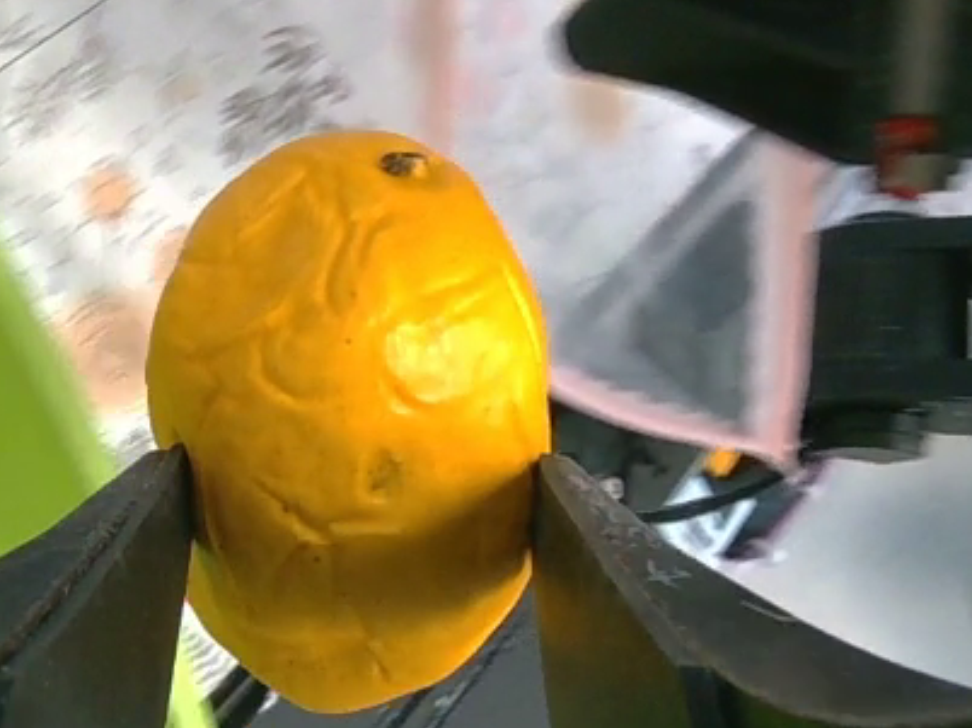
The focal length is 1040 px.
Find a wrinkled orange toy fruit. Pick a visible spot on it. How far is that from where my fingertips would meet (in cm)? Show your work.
Where the fingertips would meet: pixel (357, 478), depth ~ 14.9 cm
Wrinkled orange toy fruit: pixel (346, 361), depth ~ 12.7 cm
Forward = object depth - fingertip depth = 12.7 - 14.9 = -2.2 cm
Right of the fingertips ~ -0.1 cm
Down from the fingertips ~ -1.7 cm
Total distance = sqrt(forward**2 + right**2 + down**2) = sqrt((-2.2)**2 + (-0.1)**2 + (-1.7)**2) = 2.8 cm
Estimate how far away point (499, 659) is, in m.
0.41
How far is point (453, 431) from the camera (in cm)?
13.0
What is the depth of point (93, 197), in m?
0.34
